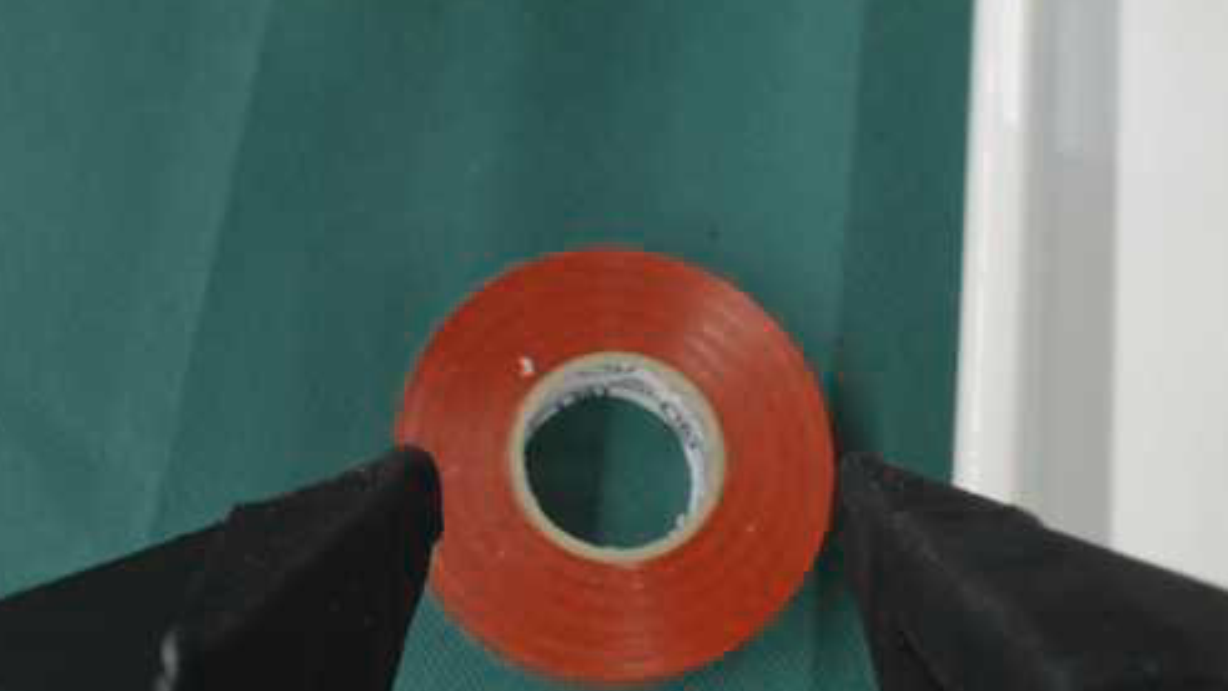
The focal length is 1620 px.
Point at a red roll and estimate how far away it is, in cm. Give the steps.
Pixel: (622, 612)
Edges: (571, 253), (673, 678)
Apparent size = √((673 - 571)² + (678 - 253)²) = 437 px
True size ≈ 7.5 cm
Distance from the camera = focal length × true size / apparent size = 1620 × 7.5 / 437 = 27.8 cm
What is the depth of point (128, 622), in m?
0.100
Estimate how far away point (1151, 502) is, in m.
0.303
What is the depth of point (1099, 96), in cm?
32.6
